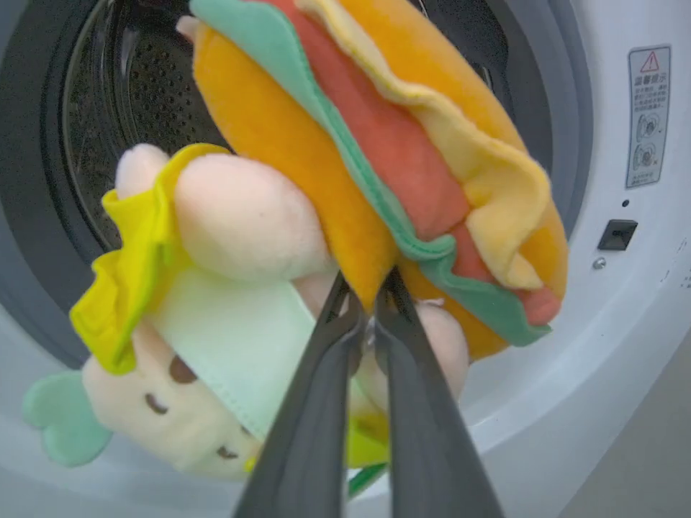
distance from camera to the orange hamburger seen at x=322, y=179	9 cm
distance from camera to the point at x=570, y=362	26 cm
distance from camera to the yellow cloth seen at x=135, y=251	9 cm
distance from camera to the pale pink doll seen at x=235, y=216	8 cm
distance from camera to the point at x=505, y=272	8 cm
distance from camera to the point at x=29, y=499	24 cm
